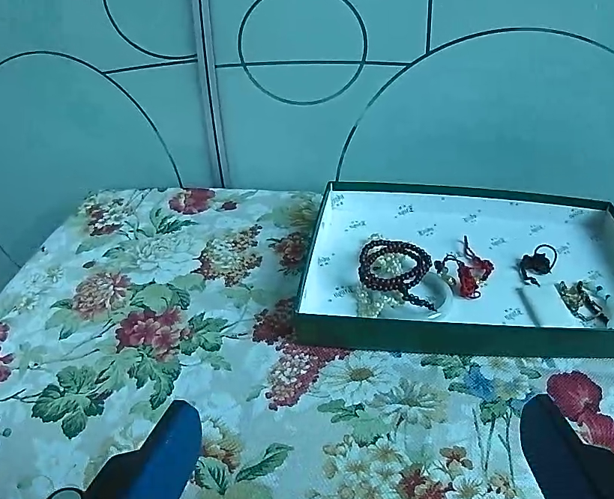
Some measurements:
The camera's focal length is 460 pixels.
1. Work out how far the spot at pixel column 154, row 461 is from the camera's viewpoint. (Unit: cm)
Roughly 9.0 centimeters from the viewpoint.
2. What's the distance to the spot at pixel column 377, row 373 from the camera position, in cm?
Estimated at 33.1 centimeters.
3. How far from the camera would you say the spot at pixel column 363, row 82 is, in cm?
Approximately 50.7 centimeters.
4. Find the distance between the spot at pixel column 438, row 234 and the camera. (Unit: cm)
Roughly 46.8 centimeters from the viewpoint.
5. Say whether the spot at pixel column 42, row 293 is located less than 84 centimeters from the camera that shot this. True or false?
true
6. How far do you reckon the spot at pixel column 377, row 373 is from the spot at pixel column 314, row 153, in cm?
Estimated: 32.6 centimeters.
